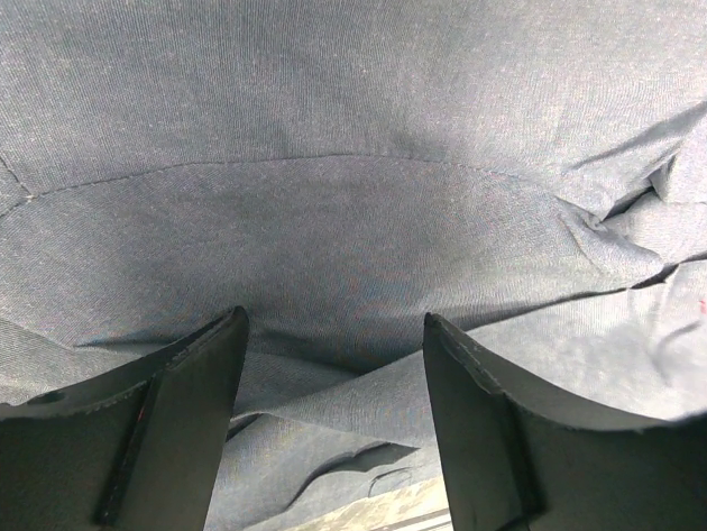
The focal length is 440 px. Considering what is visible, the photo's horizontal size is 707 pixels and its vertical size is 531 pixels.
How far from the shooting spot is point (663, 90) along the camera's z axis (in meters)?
0.162

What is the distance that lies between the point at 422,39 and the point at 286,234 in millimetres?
68

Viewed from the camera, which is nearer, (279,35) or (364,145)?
(279,35)

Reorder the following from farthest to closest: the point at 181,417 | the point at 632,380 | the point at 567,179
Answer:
the point at 632,380 → the point at 567,179 → the point at 181,417

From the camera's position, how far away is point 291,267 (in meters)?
0.145

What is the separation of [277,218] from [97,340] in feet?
0.222

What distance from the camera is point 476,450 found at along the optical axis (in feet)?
0.285

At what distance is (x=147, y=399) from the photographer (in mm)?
79

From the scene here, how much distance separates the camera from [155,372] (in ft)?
0.292

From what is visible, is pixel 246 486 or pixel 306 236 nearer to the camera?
pixel 306 236

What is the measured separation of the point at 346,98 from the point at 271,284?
0.063 metres

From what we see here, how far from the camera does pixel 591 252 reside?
178 millimetres

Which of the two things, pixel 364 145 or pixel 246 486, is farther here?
pixel 246 486

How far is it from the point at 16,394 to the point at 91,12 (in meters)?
0.112

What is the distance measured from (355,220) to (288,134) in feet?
0.120

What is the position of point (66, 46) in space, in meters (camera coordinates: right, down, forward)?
(-0.061, -0.047, 0.092)

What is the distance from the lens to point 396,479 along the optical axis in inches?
10.35

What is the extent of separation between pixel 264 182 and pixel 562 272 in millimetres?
130

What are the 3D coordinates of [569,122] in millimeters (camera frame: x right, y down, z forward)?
(75, -49, 152)

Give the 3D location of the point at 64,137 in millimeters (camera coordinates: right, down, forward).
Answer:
(-68, -30, 102)

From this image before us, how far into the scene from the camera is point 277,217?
0.438 feet

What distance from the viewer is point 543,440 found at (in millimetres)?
57

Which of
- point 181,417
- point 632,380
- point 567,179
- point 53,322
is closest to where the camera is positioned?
point 181,417
